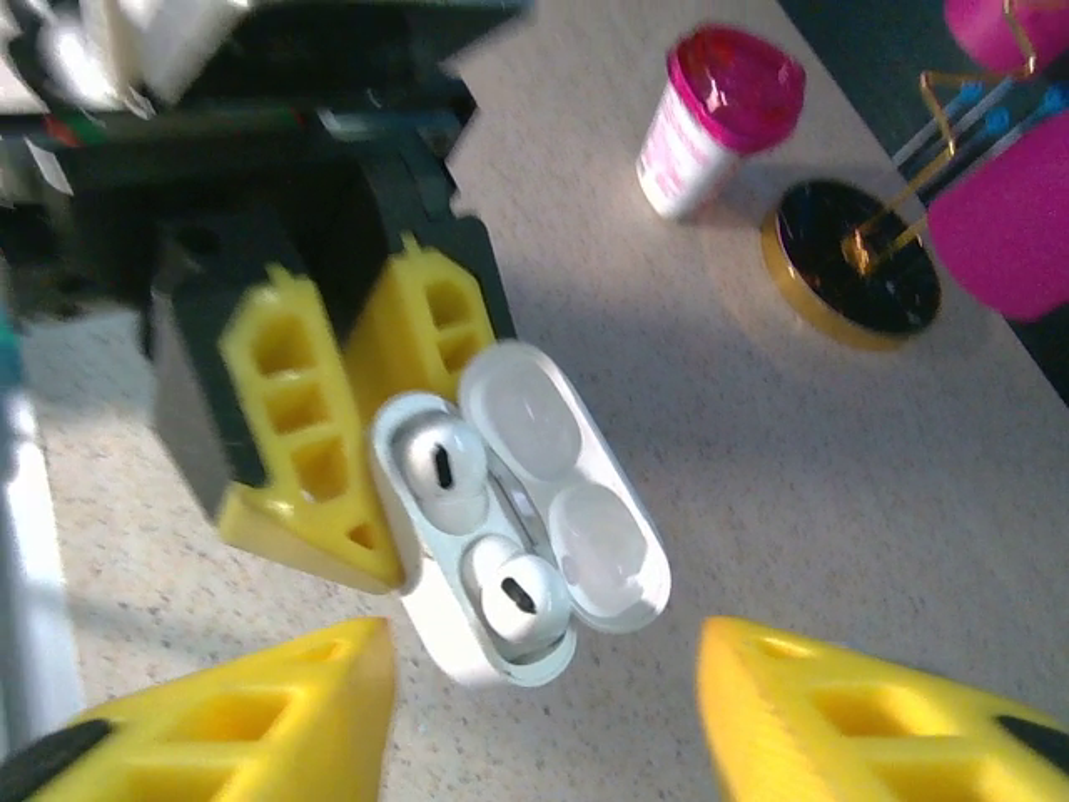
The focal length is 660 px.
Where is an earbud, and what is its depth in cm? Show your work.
Location: (440, 451)
Endpoints: (421, 416), (476, 526)
Size in the image = sqrt((476 - 421)**2 + (526 - 416)**2) = 123 px
Actual size ~ 2.3 cm
Distance from the camera = focal length * actual size / size in the image = 660 * 2.3 / 123 = 12.3 cm
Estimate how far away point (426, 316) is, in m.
0.135
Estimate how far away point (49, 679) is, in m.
0.275
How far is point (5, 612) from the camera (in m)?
0.281
